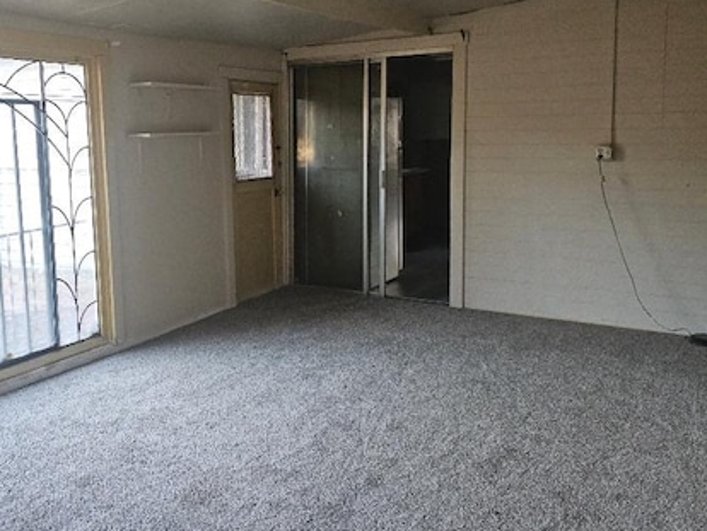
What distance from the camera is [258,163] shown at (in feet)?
18.8

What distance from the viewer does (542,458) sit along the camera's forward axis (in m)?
3.03

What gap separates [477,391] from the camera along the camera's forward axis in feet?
12.3

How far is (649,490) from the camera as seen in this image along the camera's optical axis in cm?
279

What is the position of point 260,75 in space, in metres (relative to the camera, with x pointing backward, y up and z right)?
(-5.53, 1.57, -0.77)

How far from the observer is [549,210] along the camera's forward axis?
5.08 metres

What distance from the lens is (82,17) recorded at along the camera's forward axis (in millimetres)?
3671

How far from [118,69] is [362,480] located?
2916 millimetres

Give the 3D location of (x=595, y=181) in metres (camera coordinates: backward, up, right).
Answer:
(-4.89, 0.59, 1.68)

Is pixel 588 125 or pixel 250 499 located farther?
pixel 588 125

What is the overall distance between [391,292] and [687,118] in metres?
2.60

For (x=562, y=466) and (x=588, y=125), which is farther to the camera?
(x=588, y=125)

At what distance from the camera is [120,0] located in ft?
11.1

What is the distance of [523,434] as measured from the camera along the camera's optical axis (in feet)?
10.7

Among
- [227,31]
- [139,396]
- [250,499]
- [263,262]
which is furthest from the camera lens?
[263,262]

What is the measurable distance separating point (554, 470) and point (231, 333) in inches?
97.4

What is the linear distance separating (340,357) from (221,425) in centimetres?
116

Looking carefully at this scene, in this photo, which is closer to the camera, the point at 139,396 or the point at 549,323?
the point at 139,396

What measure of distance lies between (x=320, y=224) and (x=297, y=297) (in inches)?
27.9

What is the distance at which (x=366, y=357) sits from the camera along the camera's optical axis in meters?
4.28

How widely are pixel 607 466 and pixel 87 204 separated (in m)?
3.18

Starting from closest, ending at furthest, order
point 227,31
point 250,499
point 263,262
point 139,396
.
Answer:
point 250,499 → point 139,396 → point 227,31 → point 263,262

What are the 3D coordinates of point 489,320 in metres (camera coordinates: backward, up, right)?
(-5.14, -0.39, 0.98)
